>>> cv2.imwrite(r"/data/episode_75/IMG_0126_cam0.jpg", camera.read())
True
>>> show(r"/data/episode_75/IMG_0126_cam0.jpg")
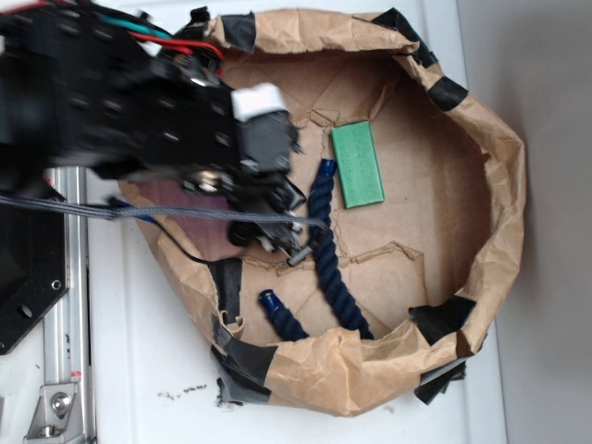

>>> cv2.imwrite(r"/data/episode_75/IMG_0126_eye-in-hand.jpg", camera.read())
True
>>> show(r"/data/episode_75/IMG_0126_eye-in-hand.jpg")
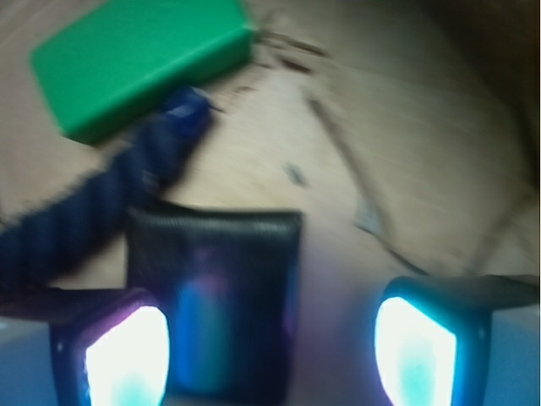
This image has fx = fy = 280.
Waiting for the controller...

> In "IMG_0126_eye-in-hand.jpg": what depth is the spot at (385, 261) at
3.2 inches
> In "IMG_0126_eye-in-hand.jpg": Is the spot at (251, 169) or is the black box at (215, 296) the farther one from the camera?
The spot at (251, 169)
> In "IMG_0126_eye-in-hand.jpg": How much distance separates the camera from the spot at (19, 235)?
2.7 inches
